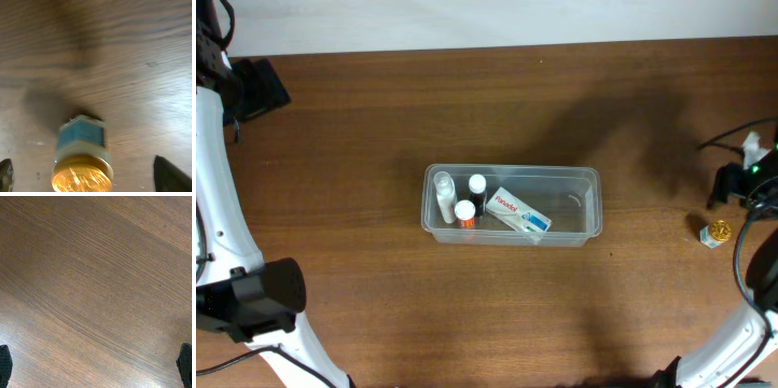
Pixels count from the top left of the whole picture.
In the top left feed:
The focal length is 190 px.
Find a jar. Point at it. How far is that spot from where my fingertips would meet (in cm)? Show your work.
Where the fingertips would meet: at (75, 169), depth ≈ 9.5 cm
Jar: at (82, 160), depth ≈ 11.7 cm
Ahead = object depth - fingertip depth = 11.7 - 9.5 = 2.2 cm
Right of the fingertips ≈ 0.4 cm
Down from the fingertips ≈ 0.2 cm
Straight-line distance = √(ahead² + right² + down²) = √(2.2² + 0.4² + 0.2²) = 2.2 cm
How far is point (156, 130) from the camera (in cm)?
15.8
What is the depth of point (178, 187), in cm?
6.5
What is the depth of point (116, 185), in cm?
20.1
